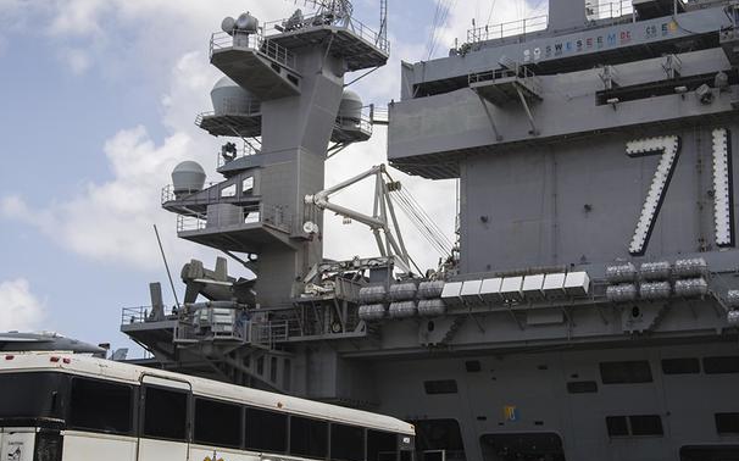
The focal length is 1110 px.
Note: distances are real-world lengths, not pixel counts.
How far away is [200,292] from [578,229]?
1613cm

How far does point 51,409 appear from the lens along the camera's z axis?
15233 mm

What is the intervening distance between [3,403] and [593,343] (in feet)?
81.2

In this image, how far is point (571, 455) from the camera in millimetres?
39444

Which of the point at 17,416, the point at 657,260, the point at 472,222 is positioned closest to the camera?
the point at 17,416

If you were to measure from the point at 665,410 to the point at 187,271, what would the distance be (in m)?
19.7

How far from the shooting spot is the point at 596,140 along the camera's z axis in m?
39.8

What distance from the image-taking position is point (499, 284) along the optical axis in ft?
122

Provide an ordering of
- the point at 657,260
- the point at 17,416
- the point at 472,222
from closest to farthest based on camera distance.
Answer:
the point at 17,416, the point at 657,260, the point at 472,222

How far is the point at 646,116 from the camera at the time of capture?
38044 mm

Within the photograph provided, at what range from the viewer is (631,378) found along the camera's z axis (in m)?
37.8

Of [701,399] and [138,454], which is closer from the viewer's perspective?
[138,454]

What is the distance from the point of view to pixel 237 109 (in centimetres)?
4918

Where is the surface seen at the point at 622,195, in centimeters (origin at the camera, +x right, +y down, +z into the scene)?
(898, -124, 3887)

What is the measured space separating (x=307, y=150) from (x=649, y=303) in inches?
658

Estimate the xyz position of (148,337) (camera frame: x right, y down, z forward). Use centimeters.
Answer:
(-899, 435, 4548)

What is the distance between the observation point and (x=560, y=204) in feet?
132

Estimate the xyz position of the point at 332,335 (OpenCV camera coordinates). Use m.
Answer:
(-1.38, 3.93, 41.21)

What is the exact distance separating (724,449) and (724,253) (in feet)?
23.1

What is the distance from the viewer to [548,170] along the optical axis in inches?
1605

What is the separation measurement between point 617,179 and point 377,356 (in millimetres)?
11062

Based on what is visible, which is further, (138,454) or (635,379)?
(635,379)

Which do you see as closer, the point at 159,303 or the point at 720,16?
the point at 720,16
